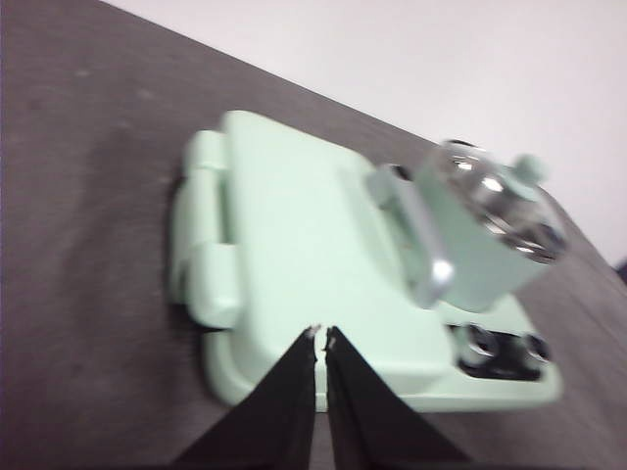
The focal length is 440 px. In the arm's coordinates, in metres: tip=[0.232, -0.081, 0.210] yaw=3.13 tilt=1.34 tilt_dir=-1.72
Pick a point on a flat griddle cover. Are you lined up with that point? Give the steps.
Flat griddle cover: pixel (294, 245)
Going straight down, the gripper lands: below the picture
Error right in the picture ≈ 0.025 m
Error up in the picture ≈ 0.162 m
Picture right, in the arm's axes = (cos(yaw), sin(yaw)) = (cos(3.13), sin(3.13)) = (-1.000, 0.012)
Picture up, in the arm's axes = (-sin(yaw), cos(yaw)) = (-0.012, -1.000)
Move = error right × picture right + error up × picture up = 0.025 × (-1.000, 0.012) + 0.162 × (-0.012, -1.000) = (-0.027, -0.162) m
Goal = tip + move = (0.232, -0.081) + (-0.027, -0.162) = (0.205, -0.243) m
Length of the move = √((-0.027)² + (-0.162)²) = 0.164 m
Lined up (within 0.02 m)? 0.164 ≥ 0.02, so no
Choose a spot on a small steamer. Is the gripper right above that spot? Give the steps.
Small steamer: pixel (480, 245)
Going straight down, the gripper lands: below the picture
Error right in the picture ≈ 0.183 m
Error up in the picture ≈ 0.221 m
Picture right, in the arm's axes = (cos(yaw), sin(yaw)) = (cos(3.13), sin(3.13)) = (-1.000, 0.012)
Picture up, in the arm's axes = (-sin(yaw), cos(yaw)) = (-0.012, -1.000)
Move = error right × picture right + error up × picture up = 0.183 × (-1.000, 0.012) + 0.221 × (-0.012, -1.000) = (-0.186, -0.219) m
Goal = tip + move = (0.232, -0.081) + (-0.186, -0.219) = (0.046, -0.300) m
Length of the move = √((-0.186)² + (-0.219)²) = 0.287 m
Lined up (within 0.02 m)? 0.287 ≥ 0.02, so no
